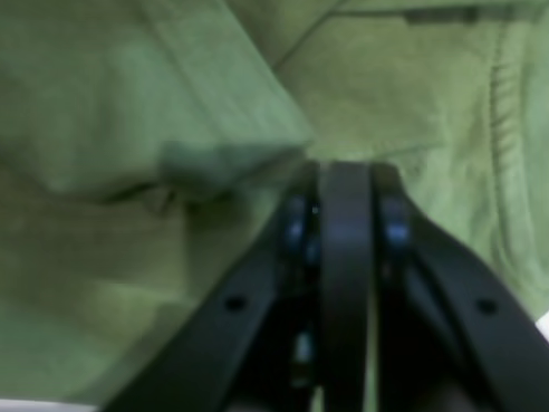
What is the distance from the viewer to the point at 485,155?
0.14 meters

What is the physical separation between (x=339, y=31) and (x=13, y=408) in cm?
12.7

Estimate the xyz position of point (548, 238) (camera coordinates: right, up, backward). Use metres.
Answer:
(0.072, -0.008, -0.152)

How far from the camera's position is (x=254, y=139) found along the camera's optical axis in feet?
0.45

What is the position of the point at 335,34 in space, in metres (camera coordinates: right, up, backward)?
(0.014, 0.038, -0.140)

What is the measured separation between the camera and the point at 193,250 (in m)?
0.15

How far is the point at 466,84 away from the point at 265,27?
47 mm

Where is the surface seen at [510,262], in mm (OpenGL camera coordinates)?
(61, -15, -151)

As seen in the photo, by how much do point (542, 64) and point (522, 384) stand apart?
98mm

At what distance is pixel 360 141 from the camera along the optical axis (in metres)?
0.14

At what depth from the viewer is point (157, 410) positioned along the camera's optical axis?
0.07 m

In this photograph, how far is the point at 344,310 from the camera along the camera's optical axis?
0.09 meters

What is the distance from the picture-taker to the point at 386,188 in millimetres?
104

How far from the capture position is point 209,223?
0.15m

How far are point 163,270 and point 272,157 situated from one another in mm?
40

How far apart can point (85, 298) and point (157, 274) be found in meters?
0.02

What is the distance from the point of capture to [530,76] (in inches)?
5.51
